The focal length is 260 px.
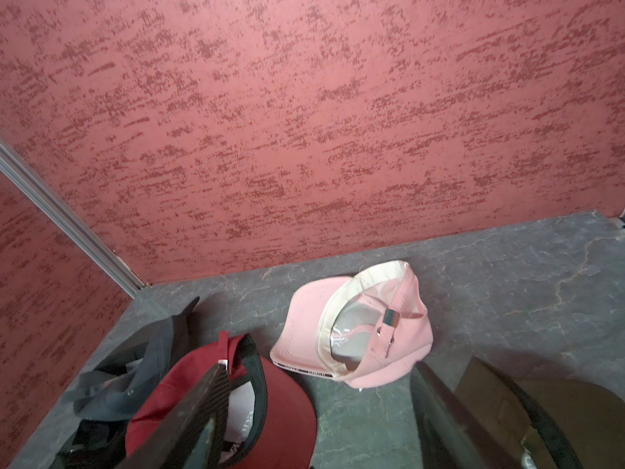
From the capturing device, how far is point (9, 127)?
1.846 ft

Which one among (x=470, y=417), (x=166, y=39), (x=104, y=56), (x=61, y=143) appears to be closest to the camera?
(x=470, y=417)

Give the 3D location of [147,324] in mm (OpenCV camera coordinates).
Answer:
(-412, 208, 668)

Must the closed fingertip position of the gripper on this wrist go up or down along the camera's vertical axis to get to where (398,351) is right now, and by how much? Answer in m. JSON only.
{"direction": "down", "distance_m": 0.091}

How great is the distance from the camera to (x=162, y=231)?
68.2 cm

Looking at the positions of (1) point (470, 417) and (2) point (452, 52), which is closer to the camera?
(1) point (470, 417)

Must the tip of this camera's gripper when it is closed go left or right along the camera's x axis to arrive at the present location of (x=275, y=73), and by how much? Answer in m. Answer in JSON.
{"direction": "left", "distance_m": 0.060}

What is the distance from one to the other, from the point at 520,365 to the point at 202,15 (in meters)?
0.63

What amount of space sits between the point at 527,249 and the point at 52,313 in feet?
3.42

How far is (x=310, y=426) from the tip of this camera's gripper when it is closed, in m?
0.34

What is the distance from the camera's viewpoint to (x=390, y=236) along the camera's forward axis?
57.4 cm

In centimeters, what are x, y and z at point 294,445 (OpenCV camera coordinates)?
(-2.3, 26.2, 35.5)

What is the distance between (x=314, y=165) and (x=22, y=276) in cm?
70.0

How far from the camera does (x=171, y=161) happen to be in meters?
0.55

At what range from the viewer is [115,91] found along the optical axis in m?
0.47

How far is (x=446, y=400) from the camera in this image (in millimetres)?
77

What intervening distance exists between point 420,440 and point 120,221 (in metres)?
0.80

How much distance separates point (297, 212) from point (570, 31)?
48.6 centimetres

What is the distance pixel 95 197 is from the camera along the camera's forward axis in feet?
2.12

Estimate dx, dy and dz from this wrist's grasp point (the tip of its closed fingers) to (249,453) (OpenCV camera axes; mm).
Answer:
(-85, 218, 254)

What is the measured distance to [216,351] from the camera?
17.05 inches

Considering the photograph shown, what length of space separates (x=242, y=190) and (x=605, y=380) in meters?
0.61

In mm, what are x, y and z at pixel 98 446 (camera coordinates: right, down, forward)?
(-313, 288, 396)

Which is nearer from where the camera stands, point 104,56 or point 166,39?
point 166,39

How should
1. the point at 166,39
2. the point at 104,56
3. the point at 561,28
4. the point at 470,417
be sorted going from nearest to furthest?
the point at 470,417, the point at 561,28, the point at 166,39, the point at 104,56

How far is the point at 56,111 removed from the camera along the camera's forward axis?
521 mm

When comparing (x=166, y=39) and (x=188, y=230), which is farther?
(x=188, y=230)
